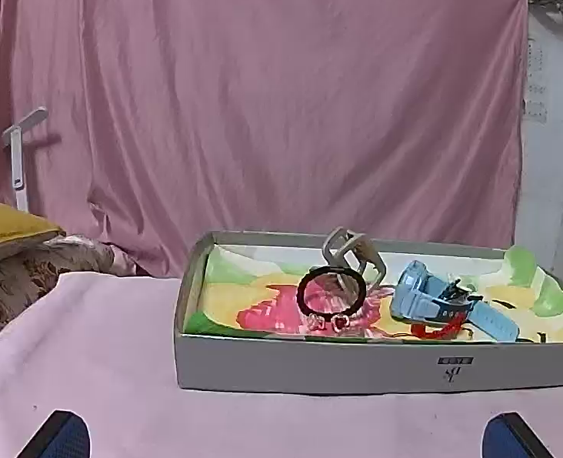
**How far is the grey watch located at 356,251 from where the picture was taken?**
41.5 centimetres.

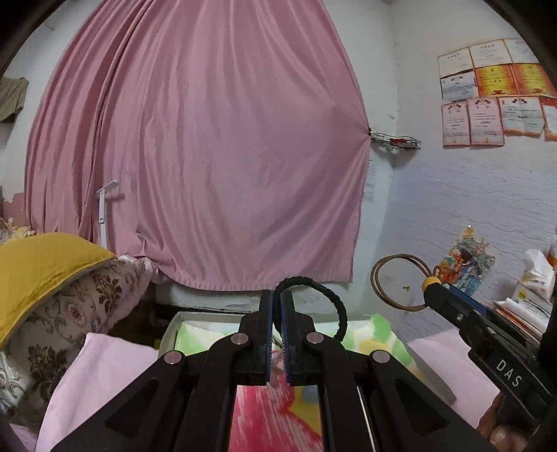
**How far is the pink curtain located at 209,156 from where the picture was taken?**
102.6 centimetres.

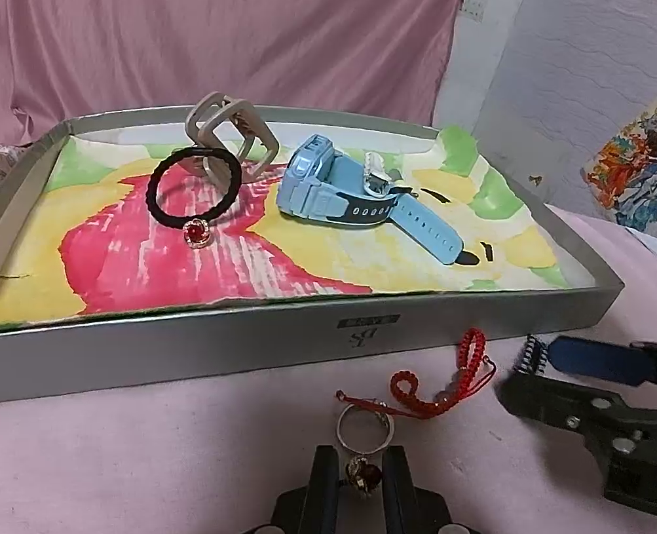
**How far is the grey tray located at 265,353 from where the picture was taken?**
13.7 centimetres.

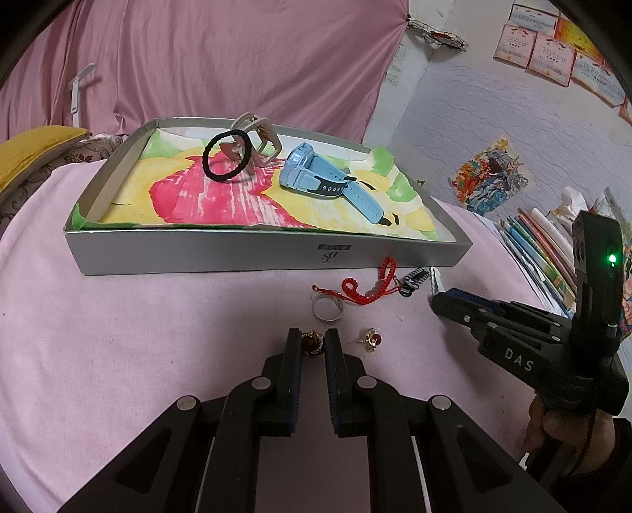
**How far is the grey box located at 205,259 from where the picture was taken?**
12.7 centimetres.

